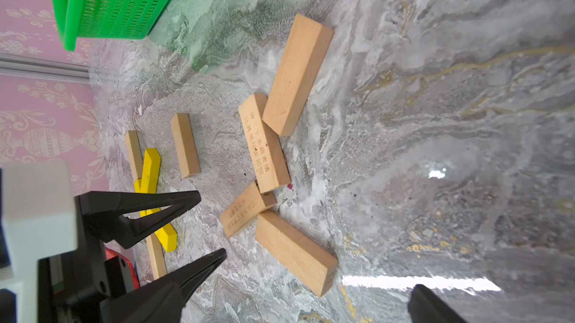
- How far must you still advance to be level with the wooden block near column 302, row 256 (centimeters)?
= 6.5
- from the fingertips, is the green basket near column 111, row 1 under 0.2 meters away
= no
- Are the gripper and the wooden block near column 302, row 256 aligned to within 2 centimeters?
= no
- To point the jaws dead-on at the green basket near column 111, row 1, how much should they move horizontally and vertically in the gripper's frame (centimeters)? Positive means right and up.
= -20.4, 12.2
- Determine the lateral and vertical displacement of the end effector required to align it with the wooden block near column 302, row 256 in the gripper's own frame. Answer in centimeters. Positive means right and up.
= 0.7, -4.7
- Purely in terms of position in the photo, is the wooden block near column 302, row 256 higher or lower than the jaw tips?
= higher
